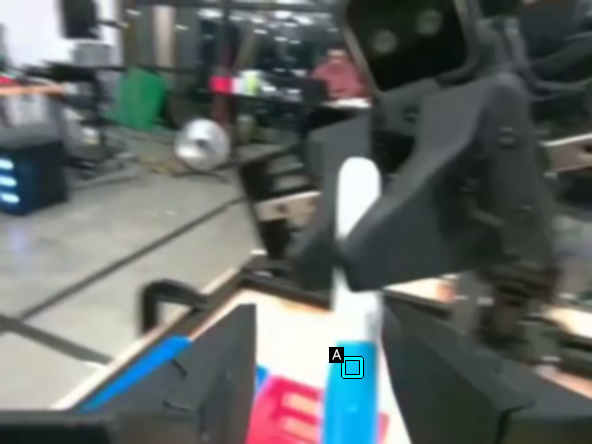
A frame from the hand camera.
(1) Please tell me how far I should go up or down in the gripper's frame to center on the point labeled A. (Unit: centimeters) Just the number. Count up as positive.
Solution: -0.9
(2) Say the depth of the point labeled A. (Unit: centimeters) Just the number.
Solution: 10.8
